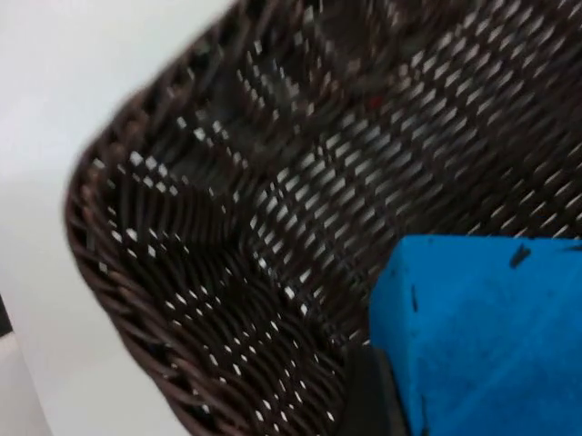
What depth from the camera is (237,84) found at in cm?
19.2

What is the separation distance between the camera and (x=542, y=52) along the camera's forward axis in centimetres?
24.3

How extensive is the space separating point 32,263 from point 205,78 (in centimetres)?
23.1

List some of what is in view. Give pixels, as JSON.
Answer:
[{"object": "block", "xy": [482, 336]}]

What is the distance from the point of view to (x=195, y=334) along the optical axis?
7.26 inches

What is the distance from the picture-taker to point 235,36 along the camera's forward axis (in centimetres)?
17.4

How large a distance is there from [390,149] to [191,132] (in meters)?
0.101

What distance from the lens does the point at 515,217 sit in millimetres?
245

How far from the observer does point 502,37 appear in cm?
24.7

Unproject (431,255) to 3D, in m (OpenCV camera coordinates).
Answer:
(0.025, 0.004, 0.098)

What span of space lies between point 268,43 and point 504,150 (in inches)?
4.76

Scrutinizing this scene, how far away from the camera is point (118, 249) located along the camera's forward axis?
179 mm

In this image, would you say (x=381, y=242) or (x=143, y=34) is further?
(x=143, y=34)

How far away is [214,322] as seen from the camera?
19.9cm

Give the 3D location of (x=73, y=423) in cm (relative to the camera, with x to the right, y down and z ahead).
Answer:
(-12.8, 11.3, 33.2)

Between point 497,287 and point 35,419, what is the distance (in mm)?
323

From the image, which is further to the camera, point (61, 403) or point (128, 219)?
point (61, 403)

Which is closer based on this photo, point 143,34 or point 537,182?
point 537,182
